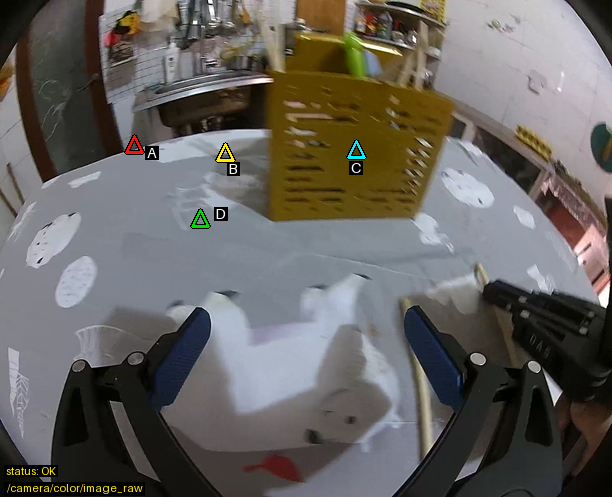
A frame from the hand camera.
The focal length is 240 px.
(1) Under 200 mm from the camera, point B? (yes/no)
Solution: no
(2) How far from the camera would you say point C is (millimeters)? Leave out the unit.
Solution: 170
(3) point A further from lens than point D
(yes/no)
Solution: yes
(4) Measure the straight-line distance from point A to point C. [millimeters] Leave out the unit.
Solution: 1510
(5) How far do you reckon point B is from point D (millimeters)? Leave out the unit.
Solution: 132
